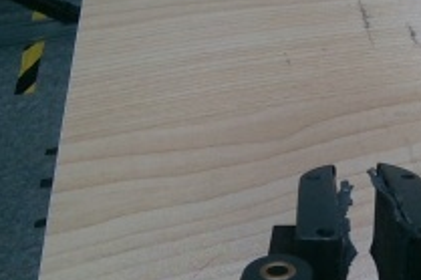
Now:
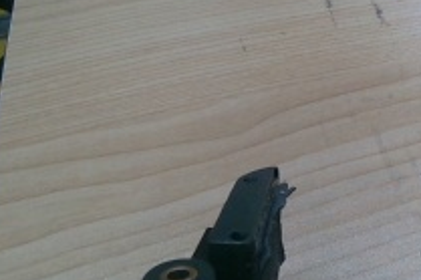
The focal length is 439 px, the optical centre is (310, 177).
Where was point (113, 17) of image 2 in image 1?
[170, 28]
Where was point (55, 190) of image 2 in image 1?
[116, 180]
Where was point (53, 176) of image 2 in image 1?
[114, 168]
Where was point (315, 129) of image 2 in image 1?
[351, 138]
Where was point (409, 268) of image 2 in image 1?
out of view
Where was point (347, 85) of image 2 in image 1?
[382, 100]
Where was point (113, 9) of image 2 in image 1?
[170, 20]
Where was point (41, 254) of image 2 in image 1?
[103, 236]
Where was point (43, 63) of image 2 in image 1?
[106, 67]
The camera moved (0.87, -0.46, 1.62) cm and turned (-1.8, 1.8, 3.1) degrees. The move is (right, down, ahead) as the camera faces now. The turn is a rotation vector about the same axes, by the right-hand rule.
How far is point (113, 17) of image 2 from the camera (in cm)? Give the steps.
In image 1: (170, 28)
Lens distortion: small
With the camera's turn undone = (170, 28) rotated by (1.8, -1.8, -3.1) degrees = (145, 19)
Disparity in x = 145 − 113 = 32 px
Pixels from centre = 145 − 310 = -165 px
Depth = (focal length × move right − pixels from centre × move ahead) / disparity = (439 × 0.87 − (-165) × 1.62) / 32 = (381.93 − (-267.3)) / 32 = 649.23 / 32 = 20.3 cm
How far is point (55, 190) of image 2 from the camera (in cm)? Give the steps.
In image 1: (116, 180)
Lens distortion: small
With the camera's turn undone = (116, 180) rotated by (1.8, -1.8, -3.1) degrees = (99, 177)
Disparity in x = 99 − 55 = 44 px
Pixels from centre = 99 − 310 = -211 px
Depth = (focal length × move right − pixels from centre × move ahead) / disparity = (439 × 0.87 − (-211) × 1.62) / 44 = (381.93 − (-341.82)) / 44 = 723.75 / 44 = 16.4 cm
